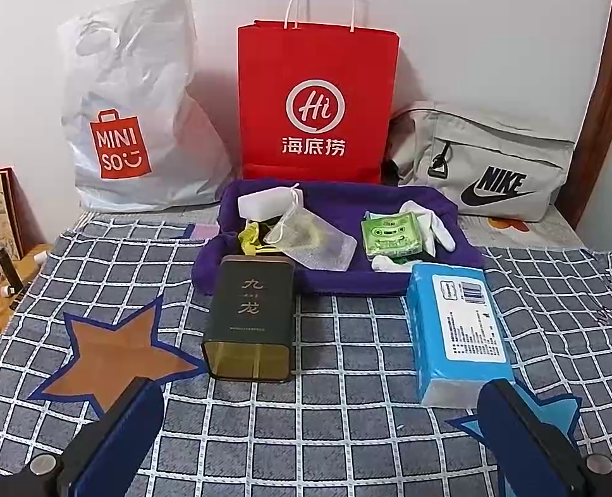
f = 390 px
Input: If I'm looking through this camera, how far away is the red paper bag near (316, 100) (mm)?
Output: Approximately 538mm
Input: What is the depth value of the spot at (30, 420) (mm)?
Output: Approximately 284mm
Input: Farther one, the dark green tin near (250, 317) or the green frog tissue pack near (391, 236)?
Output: The green frog tissue pack
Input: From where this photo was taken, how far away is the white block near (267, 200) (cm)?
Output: Approximately 52.2cm
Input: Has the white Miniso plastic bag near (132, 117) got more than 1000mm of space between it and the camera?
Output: No
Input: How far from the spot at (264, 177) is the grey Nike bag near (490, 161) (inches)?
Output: Approximately 14.5in
